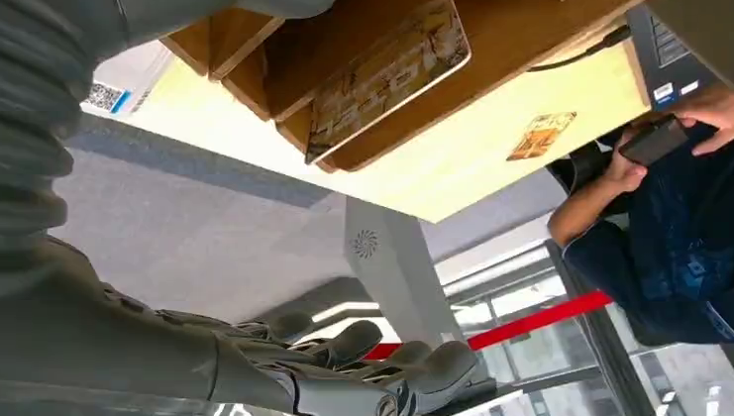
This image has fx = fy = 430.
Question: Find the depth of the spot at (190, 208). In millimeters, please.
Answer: ~1837 mm

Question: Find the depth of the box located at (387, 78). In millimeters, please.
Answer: ~126 mm

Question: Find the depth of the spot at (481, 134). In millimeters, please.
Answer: ~434 mm

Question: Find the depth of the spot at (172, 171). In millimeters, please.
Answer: ~1599 mm

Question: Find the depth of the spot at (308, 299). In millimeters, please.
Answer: ~3148 mm

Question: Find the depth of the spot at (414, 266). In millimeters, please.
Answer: ~1325 mm

